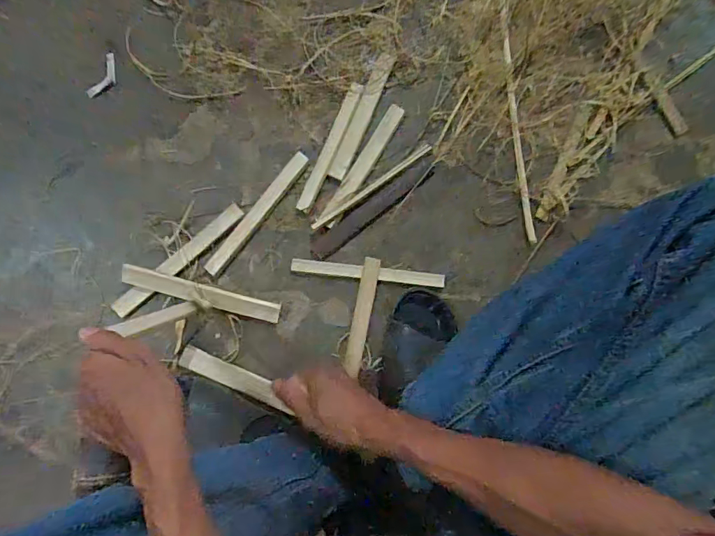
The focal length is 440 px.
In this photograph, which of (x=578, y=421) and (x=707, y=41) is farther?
(x=707, y=41)

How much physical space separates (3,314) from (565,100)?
0.90 m

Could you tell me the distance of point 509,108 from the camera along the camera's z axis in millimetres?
689

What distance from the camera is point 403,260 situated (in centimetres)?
65.1

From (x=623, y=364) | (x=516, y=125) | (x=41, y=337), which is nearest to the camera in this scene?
(x=623, y=364)

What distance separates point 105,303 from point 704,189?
26.89 inches

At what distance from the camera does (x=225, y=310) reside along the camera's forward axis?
611mm

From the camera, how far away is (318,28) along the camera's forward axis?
688 millimetres

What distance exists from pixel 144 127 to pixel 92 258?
209mm

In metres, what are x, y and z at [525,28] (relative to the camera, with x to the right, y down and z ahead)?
(0.264, -0.379, 0.704)

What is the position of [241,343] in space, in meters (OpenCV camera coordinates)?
(-0.163, 0.105, 0.612)

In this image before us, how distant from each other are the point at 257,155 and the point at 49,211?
30.7 cm

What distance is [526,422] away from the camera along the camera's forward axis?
1.330 feet

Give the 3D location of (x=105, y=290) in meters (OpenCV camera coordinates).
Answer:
(-0.356, 0.032, 0.608)

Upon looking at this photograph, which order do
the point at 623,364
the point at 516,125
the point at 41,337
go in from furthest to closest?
1. the point at 516,125
2. the point at 41,337
3. the point at 623,364

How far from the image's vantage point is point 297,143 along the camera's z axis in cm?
66.1

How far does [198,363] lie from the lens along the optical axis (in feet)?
1.96

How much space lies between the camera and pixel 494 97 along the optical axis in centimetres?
69.1

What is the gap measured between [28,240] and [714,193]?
0.79 m

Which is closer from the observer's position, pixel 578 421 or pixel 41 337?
pixel 578 421

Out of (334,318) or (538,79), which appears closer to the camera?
(334,318)

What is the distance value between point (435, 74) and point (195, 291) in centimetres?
48.8

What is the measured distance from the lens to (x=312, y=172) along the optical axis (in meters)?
0.65
